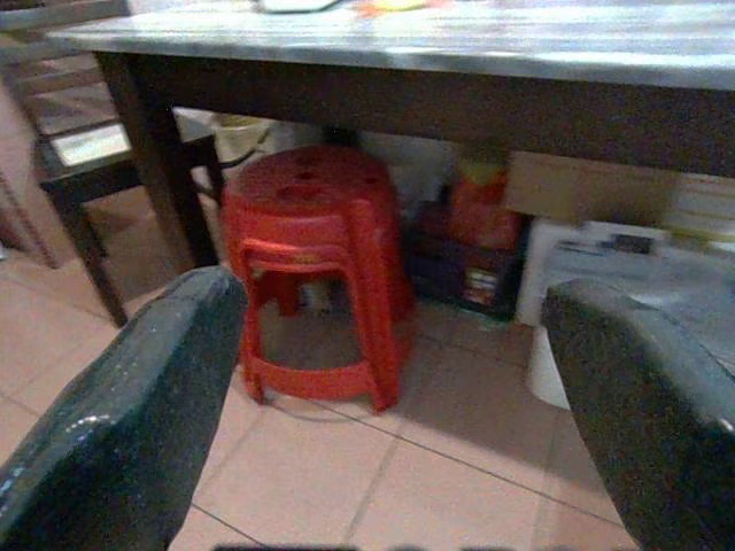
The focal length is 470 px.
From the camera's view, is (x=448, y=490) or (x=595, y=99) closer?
(x=595, y=99)

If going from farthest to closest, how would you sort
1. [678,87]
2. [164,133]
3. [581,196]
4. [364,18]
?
1. [581,196]
2. [164,133]
3. [364,18]
4. [678,87]

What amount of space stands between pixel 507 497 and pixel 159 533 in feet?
2.818

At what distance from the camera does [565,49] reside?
1.259ft

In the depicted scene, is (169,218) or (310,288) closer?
(169,218)

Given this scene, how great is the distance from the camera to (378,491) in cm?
82.3

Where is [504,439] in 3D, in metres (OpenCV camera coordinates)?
(0.264, 0.327, 0.887)

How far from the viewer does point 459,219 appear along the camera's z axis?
1.086 meters

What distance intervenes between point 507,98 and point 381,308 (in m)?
0.467

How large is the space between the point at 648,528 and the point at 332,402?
951mm

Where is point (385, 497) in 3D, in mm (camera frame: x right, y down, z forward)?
(33, 403, 813)

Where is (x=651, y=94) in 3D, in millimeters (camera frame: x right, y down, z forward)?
(228, -139, 371)

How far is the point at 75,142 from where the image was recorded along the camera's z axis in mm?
1151

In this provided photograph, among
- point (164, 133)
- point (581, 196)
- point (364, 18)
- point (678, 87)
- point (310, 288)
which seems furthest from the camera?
point (310, 288)

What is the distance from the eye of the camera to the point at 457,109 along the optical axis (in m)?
0.457

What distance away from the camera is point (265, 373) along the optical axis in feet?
2.999

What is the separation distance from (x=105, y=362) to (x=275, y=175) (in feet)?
2.646

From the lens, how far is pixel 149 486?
6.2 cm

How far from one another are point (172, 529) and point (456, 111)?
0.451 meters

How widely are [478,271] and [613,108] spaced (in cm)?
73.9

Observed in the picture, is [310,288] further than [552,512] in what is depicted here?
Yes

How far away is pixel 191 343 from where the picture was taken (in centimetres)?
7.2

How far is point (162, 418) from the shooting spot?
0.209ft
